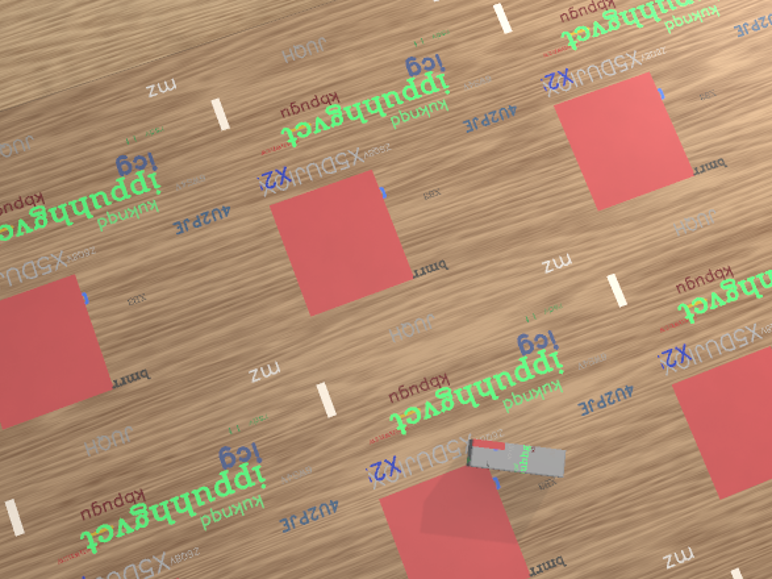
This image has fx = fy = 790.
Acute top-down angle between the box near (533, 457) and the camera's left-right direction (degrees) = 7
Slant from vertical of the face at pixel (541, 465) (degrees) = 90
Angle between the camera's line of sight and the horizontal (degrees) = 78
